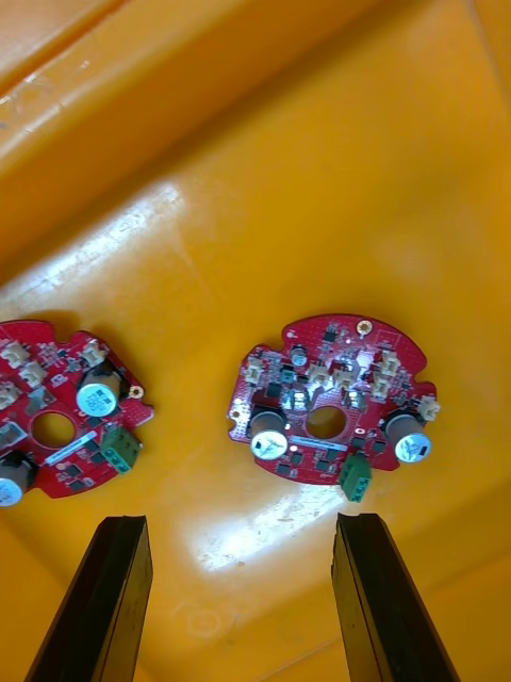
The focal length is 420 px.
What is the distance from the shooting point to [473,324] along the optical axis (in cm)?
19.3

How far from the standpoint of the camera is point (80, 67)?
0.103 metres

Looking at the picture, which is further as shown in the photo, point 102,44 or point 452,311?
point 452,311

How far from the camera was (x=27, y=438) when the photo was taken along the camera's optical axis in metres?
0.188

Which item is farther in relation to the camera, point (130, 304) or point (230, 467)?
point (230, 467)

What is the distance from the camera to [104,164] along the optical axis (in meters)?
0.145

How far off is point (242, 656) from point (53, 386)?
19.2 centimetres

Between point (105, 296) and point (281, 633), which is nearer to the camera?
point (105, 296)

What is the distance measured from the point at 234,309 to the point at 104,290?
0.057 m

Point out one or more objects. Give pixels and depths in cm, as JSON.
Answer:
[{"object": "round red circuit board", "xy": [329, 410], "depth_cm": 19.7}]

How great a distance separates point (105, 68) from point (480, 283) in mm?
171

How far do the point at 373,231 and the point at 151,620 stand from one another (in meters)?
0.234

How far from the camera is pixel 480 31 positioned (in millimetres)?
162

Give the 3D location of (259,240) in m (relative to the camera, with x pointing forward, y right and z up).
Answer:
(0.178, 0.006, 0.038)

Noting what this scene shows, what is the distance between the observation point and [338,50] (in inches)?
6.34

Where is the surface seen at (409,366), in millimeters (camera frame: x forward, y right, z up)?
(181, 71, -15)

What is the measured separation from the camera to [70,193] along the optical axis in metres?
0.150

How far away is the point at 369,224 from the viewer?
179 mm
